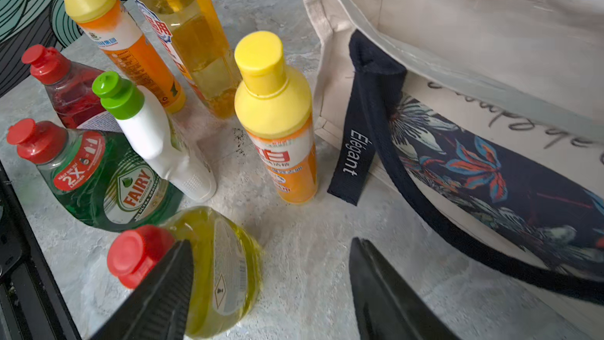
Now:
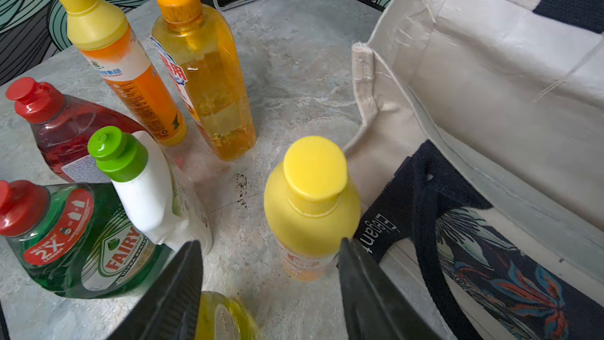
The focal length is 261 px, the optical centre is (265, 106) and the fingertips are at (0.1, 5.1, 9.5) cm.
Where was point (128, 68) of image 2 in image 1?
[122, 37]
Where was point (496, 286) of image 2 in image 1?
[450, 168]
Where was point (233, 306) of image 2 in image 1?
[237, 229]
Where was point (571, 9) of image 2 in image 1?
out of view
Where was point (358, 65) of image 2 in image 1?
out of view
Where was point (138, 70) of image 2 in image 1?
[131, 39]
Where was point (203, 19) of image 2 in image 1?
out of view
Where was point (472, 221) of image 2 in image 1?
[424, 114]
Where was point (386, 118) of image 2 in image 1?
[343, 38]
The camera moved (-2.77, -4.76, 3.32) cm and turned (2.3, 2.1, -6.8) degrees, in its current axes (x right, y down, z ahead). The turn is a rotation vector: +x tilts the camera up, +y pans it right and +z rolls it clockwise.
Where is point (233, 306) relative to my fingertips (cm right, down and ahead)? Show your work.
Same point in image 1: (237, 229)
Lens distortion: small
Corrected for the turn = (237, 229) rotated by (-2.3, -2.1, 6.8) degrees = (211, 238)
Disparity in y = 238 − 306 = -68 px
Pixels from centre = 238 − 106 = 132 px
Depth = (focal length × move down − pixels from centre × move ahead) ÷ disparity = (261 × (-4.76) − 132 × 3.32) ÷ (-68) = (-1242.36 − 438.24) ÷ (-68) = -1680.6 ÷ (-68) = 24.7 cm
Right of the camera ≈ -3.1 cm
Down from the camera ≈ 17.6 cm
From the fingertips = (right, down, depth) − fingertips = (-3.1, 17.6, 24.7) − (0.1, 5.1, 9.5) = (-3.2, 12.5, 15.2) cm
Between the fingers? no
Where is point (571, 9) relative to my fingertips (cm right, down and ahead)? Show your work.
Same point in image 1: out of view, so can't triangulate
Depth ≈ 17.8 cm
Right of the camera ≈ 21.0 cm
Down from the camera ≈ -6.3 cm
From the fingertips = (right, down, depth) − fingertips = (21.0, -6.3, 17.8) − (0.1, 5.1, 9.5) = (20.9, -11.4, 8.3) cm
Between the fingers? no
